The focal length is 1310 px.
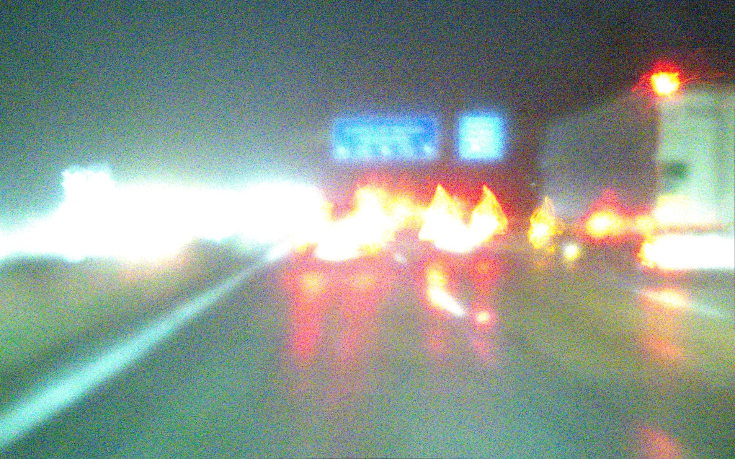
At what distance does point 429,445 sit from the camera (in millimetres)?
8553

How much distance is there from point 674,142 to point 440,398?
15.4m

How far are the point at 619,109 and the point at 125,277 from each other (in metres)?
15.2

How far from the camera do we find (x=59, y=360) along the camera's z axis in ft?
43.9

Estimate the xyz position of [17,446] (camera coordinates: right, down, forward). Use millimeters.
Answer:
(-2246, 1422, 8461)

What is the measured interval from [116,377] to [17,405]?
186 cm

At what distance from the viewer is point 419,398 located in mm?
10534

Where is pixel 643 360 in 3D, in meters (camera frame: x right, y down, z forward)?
(2.85, 1.38, 13.43)

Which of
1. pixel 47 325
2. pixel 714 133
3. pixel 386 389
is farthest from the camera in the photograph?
pixel 714 133

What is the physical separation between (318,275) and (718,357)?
30.4 feet

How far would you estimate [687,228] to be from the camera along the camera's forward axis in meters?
25.0

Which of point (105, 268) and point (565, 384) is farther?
point (105, 268)

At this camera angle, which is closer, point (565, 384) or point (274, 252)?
point (565, 384)

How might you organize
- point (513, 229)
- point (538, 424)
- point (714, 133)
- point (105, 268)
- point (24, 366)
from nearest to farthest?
point (538, 424) → point (24, 366) → point (105, 268) → point (714, 133) → point (513, 229)

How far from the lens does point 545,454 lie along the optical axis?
8270 millimetres

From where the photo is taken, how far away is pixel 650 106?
24938mm

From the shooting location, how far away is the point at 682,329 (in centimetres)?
2501

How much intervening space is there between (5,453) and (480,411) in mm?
3667

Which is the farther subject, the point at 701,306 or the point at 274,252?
the point at 274,252

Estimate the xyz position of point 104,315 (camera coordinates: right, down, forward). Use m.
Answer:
(-3.36, 1.16, 16.88)

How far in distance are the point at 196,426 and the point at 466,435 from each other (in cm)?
192

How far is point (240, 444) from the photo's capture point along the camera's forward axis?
854 centimetres

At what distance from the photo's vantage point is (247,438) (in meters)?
8.84
